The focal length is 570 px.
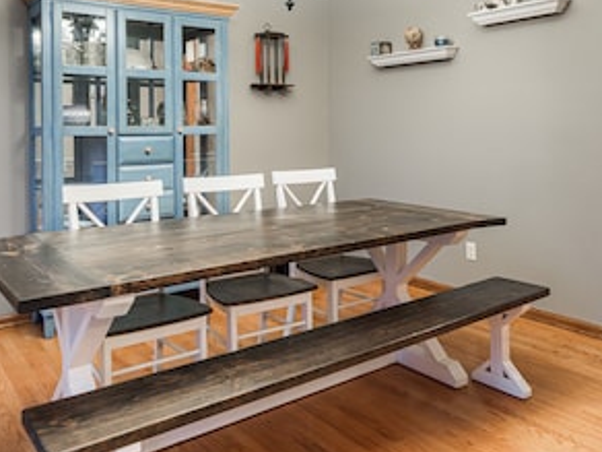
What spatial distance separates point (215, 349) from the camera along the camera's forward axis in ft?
9.72

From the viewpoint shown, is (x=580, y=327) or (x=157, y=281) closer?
(x=157, y=281)

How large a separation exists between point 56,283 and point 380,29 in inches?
127

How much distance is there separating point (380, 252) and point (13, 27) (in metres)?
2.41

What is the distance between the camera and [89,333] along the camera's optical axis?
5.93 ft

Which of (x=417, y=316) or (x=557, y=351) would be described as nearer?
(x=417, y=316)

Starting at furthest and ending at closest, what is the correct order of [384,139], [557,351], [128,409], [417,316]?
[384,139] → [557,351] → [417,316] → [128,409]

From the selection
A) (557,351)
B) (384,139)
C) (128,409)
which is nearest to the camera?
(128,409)

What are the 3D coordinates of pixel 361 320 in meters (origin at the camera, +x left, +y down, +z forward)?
(-0.23, 0.35, 2.25)

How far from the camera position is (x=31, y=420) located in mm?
1512

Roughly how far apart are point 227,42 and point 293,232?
1884mm

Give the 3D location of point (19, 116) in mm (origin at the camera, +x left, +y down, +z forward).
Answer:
(1618, -642, 3216)

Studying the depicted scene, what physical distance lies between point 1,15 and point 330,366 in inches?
107

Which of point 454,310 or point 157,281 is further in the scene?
point 454,310

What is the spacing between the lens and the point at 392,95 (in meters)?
4.04

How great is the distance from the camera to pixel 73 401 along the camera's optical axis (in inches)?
62.8

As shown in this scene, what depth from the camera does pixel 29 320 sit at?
3.42 meters

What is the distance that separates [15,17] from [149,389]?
8.21 ft

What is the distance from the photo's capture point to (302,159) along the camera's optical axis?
4.50 meters

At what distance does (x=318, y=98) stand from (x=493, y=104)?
1.56 meters

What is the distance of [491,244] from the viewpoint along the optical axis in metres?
3.55

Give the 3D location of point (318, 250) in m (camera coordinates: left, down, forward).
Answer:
(-0.06, 0.07, 1.97)

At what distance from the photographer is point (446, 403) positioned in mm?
2447
